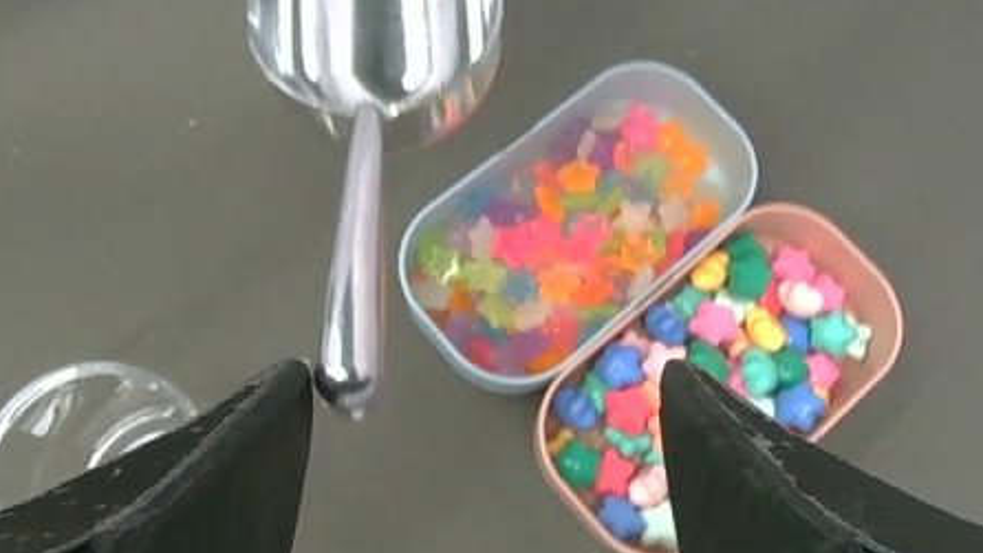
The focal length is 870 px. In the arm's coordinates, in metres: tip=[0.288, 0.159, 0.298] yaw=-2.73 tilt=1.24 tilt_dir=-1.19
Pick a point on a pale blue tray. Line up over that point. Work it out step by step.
Pale blue tray: pixel (441, 225)
Going straight down, the gripper lands at: (435, 516)
Gap right in the image ≈ -0.001 m
Gap up in the image ≈ 0.139 m
Image right, in the arm's axes = (cos(yaw), sin(yaw)) = (cos(-2.73), sin(-2.73)) = (-0.916, -0.400)
Image up, in the arm's axes = (-sin(yaw), cos(yaw)) = (0.400, -0.916)
Move = gap right × image right + gap up × image up = -0.001 × (-0.916, -0.400) + 0.139 × (0.400, -0.916) = (0.057, -0.127) m
Goal = tip + move = (0.288, 0.159) + (0.057, -0.127) = (0.345, 0.032) m
Distance to move = √(0.057² + (-0.127)²) = 0.139 m
Lined up before the move (within 0.02 m)? 0.139 ≥ 0.02, so no
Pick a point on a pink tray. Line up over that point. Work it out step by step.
Pink tray: pixel (873, 305)
Going straight down, the gripper lands at: (435, 516)
Gap right in the image ≈ 0.216 m
Gap up in the image ≈ 0.100 m
Image right, in the arm's axes = (cos(yaw), sin(yaw)) = (cos(-2.73), sin(-2.73)) = (-0.916, -0.400)
Image up, in the arm's axes = (-sin(yaw), cos(yaw)) = (0.400, -0.916)
Move = gap right × image right + gap up × image up = 0.216 × (-0.916, -0.400) + 0.100 × (0.400, -0.916) = (-0.158, -0.178) m
Goal = tip + move = (0.288, 0.159) + (-0.158, -0.178) = (0.130, -0.019) m
Distance to move = √((-0.158)² + (-0.178)²) = 0.238 m
Lined up before the move (within 0.02 m)? 0.238 ≥ 0.02, so no
